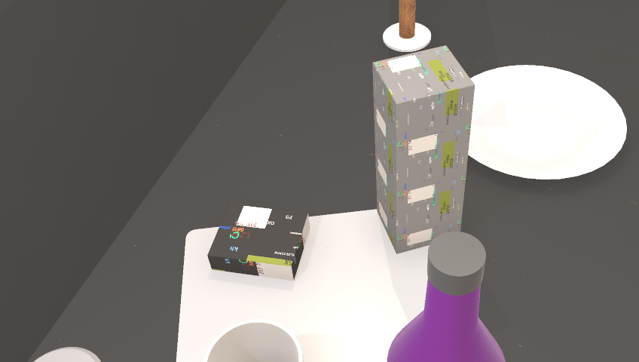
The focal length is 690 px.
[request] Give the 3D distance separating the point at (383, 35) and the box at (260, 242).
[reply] approximately 42.9 cm
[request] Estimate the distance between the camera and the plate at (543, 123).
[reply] approximately 86.5 cm
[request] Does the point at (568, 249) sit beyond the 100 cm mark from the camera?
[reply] no
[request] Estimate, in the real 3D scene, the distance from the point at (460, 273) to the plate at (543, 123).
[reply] approximately 56.5 cm
